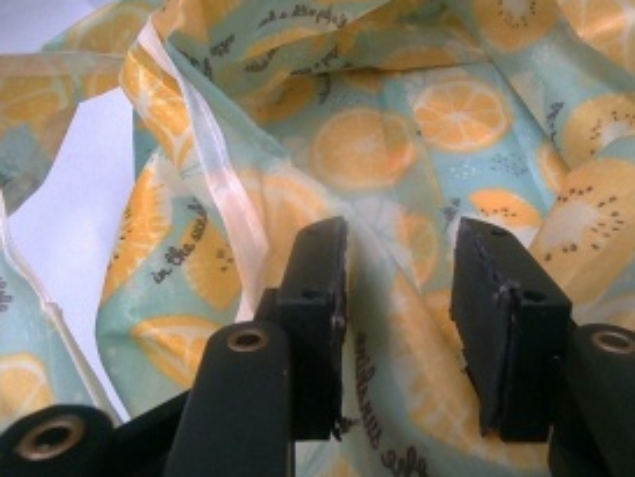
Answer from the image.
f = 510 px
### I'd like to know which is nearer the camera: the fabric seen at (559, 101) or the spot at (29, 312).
spot at (29, 312)

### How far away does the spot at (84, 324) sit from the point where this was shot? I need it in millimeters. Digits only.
209

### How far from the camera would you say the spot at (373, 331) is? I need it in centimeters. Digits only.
9.5

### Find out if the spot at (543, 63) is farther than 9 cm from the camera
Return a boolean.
True

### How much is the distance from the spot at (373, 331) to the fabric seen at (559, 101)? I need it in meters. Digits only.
0.157

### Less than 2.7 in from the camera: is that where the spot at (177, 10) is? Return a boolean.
False

